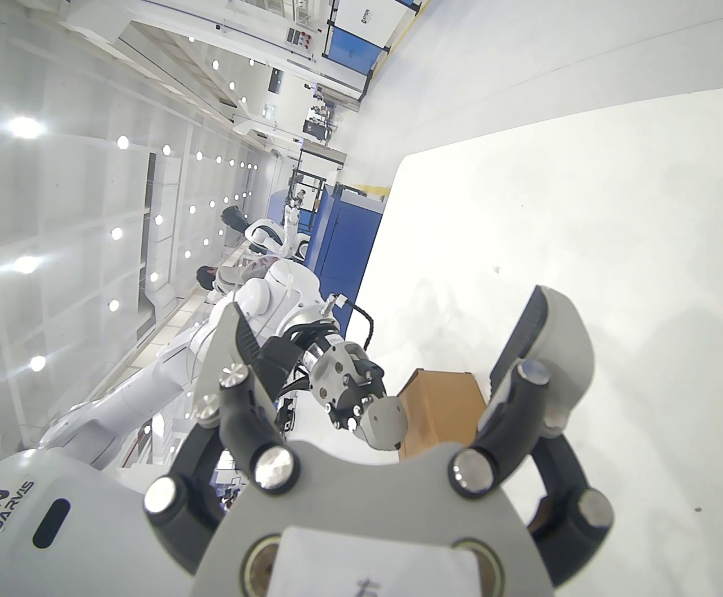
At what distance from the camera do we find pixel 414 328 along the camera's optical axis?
19.09 inches

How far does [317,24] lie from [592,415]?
20.715 feet

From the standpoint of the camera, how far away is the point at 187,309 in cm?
578.6

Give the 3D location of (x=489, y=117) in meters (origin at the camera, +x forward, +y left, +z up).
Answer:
(1.594, -0.695, 0.982)

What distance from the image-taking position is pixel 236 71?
5478 mm

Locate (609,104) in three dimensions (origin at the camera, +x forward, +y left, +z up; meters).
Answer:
(0.934, -0.851, 0.646)

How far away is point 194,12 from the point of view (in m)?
3.506

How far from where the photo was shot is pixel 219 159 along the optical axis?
19.180 ft

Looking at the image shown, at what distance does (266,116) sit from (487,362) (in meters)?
7.197

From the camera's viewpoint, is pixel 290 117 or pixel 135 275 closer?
pixel 135 275

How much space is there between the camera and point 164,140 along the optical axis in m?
4.688

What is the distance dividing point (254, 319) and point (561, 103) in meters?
1.486

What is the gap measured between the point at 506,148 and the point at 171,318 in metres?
7.045

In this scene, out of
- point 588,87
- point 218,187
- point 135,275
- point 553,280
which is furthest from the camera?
point 218,187

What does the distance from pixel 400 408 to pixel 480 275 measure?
0.200m

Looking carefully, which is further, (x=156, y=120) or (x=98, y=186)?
(x=156, y=120)

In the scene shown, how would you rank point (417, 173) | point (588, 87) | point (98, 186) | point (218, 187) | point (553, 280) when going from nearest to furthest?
point (553, 280), point (417, 173), point (588, 87), point (98, 186), point (218, 187)

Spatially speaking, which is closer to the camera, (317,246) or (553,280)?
(553,280)

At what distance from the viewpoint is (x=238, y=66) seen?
5449mm

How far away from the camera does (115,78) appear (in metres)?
3.502

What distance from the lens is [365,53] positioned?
4.500m

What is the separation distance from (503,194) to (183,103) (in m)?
6.792

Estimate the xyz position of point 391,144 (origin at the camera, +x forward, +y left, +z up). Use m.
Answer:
(3.322, -0.244, 1.712)
